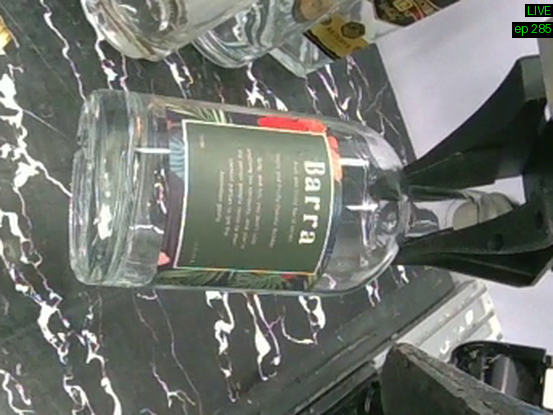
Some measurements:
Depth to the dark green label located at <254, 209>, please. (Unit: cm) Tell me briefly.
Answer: It's 30 cm away.
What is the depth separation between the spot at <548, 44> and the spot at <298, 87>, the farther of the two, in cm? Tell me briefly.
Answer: The spot at <298, 87> sits 39 cm further back.
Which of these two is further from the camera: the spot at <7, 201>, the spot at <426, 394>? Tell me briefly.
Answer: The spot at <7, 201> is deeper.
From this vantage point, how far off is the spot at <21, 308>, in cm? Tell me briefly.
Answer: I'd estimate 37 cm.
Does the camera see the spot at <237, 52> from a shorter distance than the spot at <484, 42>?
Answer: Yes
